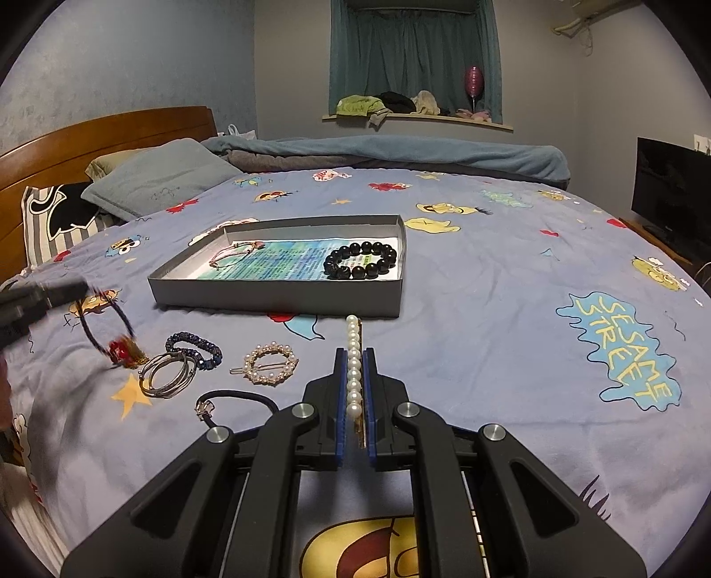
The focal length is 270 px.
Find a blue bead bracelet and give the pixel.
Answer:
(196, 349)

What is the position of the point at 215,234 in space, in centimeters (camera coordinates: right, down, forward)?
(-22.4, -9.3, 40.5)

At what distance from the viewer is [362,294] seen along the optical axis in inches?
8.79

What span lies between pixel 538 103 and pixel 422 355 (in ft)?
8.364

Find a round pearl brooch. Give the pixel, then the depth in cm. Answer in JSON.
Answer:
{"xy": [269, 367], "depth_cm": 18.7}

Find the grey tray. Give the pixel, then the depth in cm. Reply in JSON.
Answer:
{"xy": [276, 295], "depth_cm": 23.8}

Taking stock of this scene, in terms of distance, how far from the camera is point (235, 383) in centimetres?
17.4

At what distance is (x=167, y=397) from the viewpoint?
0.524 feet

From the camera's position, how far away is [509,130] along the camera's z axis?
1711 millimetres

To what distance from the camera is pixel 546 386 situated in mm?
144

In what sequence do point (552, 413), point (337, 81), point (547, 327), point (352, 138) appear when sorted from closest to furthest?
point (552, 413) < point (547, 327) < point (352, 138) < point (337, 81)

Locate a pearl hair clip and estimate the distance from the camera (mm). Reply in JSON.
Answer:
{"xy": [353, 360], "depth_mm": 108}

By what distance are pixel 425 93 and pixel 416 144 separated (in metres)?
1.663

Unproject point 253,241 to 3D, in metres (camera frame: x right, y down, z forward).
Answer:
(-0.160, -0.082, 0.422)

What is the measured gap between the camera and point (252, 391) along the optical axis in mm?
165

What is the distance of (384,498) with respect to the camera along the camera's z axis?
0.102m

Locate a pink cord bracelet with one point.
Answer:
[233,251]

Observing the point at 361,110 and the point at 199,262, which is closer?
the point at 199,262

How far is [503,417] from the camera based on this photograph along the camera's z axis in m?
0.131

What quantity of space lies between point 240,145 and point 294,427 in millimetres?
1512

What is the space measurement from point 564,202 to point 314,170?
3.130 ft

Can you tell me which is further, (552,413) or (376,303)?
(376,303)

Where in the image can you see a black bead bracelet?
[361, 260]
